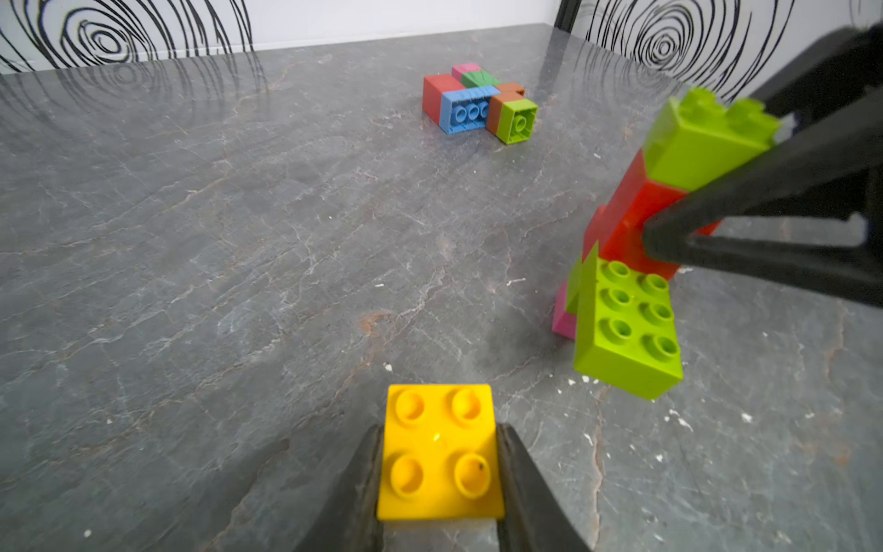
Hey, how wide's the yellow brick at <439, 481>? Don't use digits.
Three centimetres.
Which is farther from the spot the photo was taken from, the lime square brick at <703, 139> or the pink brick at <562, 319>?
The pink brick.
